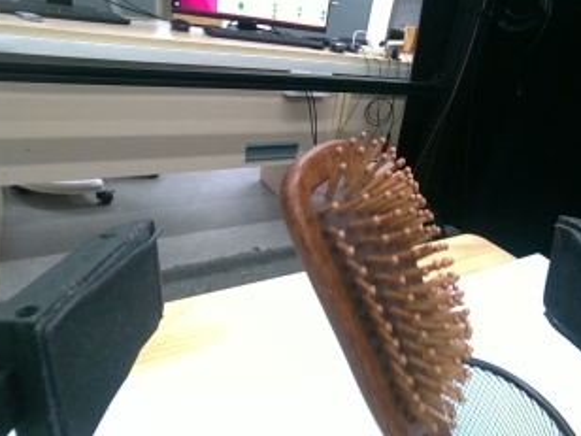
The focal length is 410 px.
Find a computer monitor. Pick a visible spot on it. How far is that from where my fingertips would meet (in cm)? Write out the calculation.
Where the fingertips would meet: at (344, 236), depth ≈ 11.4 cm
Computer monitor: at (291, 6), depth ≈ 157.5 cm
Ahead = object depth - fingertip depth = 157.5 - 11.4 = 146.1 cm
Right of the fingertips ≈ -8.2 cm
Down from the fingertips ≈ -79.1 cm
Total distance = sqrt(ahead^2 + right^2 + down^2) = sqrt(146.1^2 + (-8.2)^2 + (-79.1)^2) = 166.3 cm
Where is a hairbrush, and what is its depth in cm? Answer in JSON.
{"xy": [357, 216], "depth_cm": 14.7}
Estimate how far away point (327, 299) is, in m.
0.14
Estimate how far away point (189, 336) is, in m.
0.36
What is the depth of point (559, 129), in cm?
123.9
